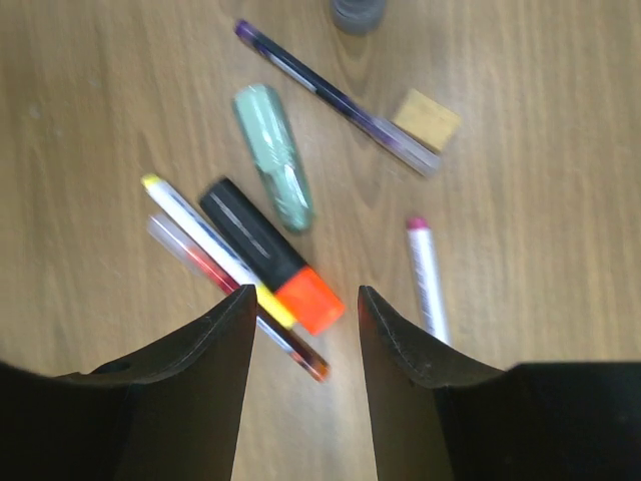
Q: If this image were shown on a transparent display and viewed from its back, is the pink marker @ (419, 232) to the right or left of the pale green marker @ (258, 110)?
A. left
B. right
A: A. left
Q: To approach the yellow marker @ (165, 195) from its side facing away from the gripper, should you come in from the left or right, in the camera's view?
A. right
B. left
A: B. left
Q: From the camera's view, which side of the pale green marker @ (258, 110) should I push, right or left, to slide it toward the pink marker @ (419, 232)?
A. right
B. left
A: B. left
Q: If this photo were rotated 90 degrees counterclockwise, would the yellow marker @ (165, 195) end up nearer the bottom or top?
A. bottom
B. top
A: A. bottom
